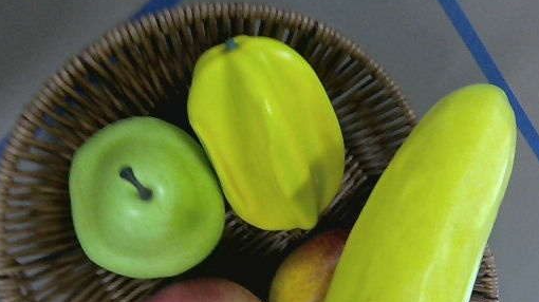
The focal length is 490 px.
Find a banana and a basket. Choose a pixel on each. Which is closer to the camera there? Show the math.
Banana: at (403, 284), depth ≈ 15.9 cm
Basket: at (43, 284), depth ≈ 24.9 cm
Depths: 15.9 < 24.9
Closer: banana
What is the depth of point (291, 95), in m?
0.22
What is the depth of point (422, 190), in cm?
17.1
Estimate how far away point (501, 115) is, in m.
0.18
